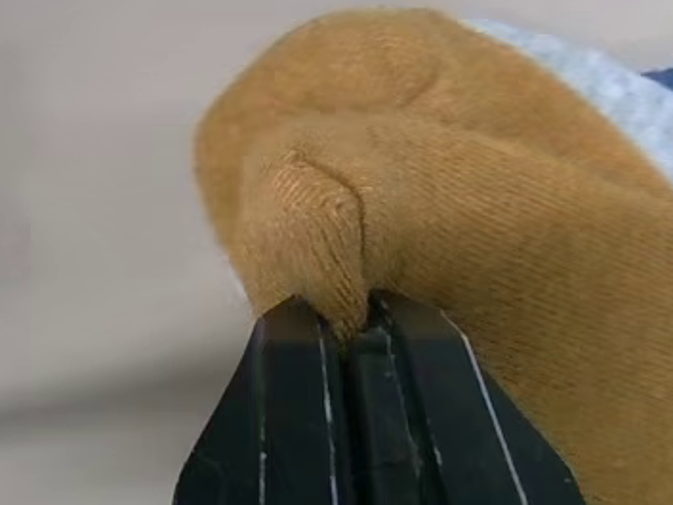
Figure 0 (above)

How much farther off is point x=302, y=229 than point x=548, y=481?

0.024 metres

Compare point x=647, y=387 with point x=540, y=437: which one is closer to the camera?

point x=540, y=437

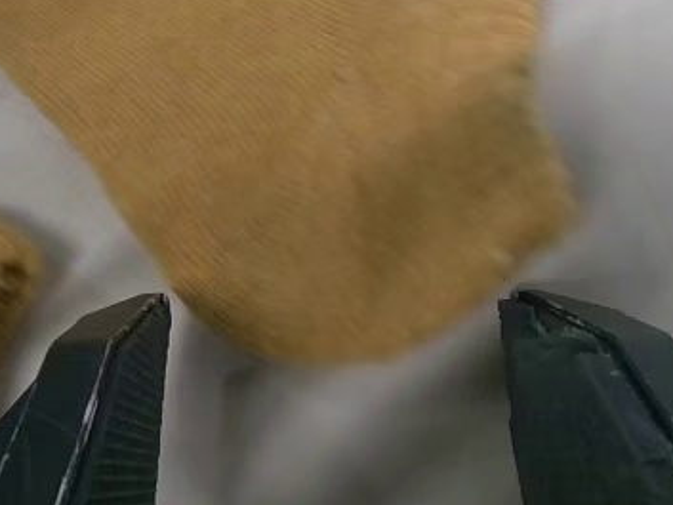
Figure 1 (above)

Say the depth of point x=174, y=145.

0.113 metres

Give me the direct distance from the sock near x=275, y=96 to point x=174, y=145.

0.017 metres

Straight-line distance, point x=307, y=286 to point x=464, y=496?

0.033 metres

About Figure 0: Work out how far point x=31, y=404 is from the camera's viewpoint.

0.125 metres

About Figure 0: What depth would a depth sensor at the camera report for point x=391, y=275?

0.096 metres

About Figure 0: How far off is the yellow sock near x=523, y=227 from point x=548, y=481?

0.045 metres

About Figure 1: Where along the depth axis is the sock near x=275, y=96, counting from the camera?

0.113 metres

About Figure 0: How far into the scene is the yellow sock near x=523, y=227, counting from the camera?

0.104 metres

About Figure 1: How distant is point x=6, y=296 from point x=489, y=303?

0.071 metres

